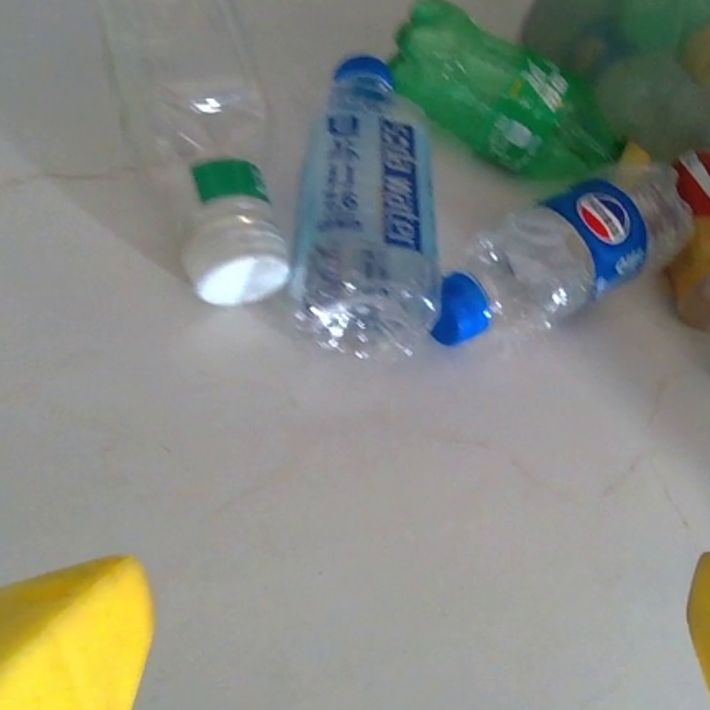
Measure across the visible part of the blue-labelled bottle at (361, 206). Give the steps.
True size ≈ 5.5 cm
Opposite edges: (299, 200), (433, 213)
Size in the image = √((433 − 299)² + (213 − 200)²) = 135 px
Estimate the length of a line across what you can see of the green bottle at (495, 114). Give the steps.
True size ≈ 5.9 cm
Opposite edges: (474, 150), (532, 53)
Size in the image = √((532 − 474)² + (150 − 53)²) = 113 px
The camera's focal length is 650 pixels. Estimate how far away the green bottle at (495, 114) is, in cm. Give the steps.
Depth = focal length × true size ÷ size in the image = 650 × 5.9 ÷ 113 = 33.9 cm
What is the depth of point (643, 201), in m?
0.315
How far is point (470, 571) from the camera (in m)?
0.250
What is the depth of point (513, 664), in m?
0.237
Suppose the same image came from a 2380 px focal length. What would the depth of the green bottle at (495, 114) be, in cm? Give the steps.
Depth = focal length × true size ÷ size in the image = 2380 × 5.9 ÷ 113 = 124.3 cm
